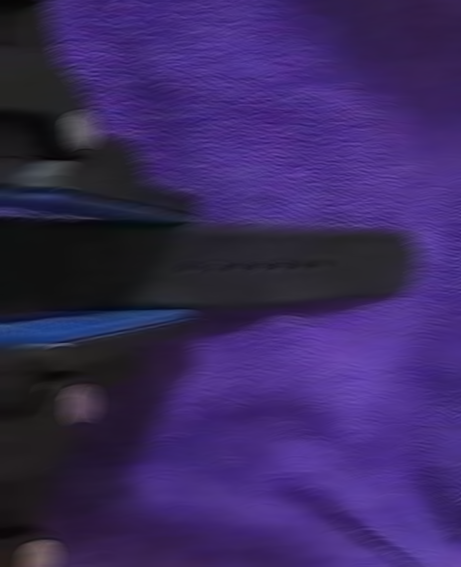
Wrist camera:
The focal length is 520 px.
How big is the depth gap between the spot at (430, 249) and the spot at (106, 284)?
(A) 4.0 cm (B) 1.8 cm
A
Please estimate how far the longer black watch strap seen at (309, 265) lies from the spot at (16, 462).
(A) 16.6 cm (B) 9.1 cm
B
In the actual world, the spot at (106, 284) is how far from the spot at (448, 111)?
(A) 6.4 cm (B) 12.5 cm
B
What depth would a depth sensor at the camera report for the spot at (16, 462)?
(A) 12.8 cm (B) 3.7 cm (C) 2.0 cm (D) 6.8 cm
D
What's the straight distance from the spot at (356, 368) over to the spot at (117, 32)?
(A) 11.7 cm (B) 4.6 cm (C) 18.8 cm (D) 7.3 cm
A
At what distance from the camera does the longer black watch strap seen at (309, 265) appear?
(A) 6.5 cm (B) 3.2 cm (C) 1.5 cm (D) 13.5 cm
D
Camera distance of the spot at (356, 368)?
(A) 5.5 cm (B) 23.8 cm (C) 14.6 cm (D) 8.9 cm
C
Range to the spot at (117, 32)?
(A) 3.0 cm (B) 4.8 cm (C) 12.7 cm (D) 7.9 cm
C
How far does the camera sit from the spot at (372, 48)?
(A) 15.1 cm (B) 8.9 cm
A
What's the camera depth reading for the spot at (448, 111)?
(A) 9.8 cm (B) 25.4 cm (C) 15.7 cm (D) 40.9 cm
C
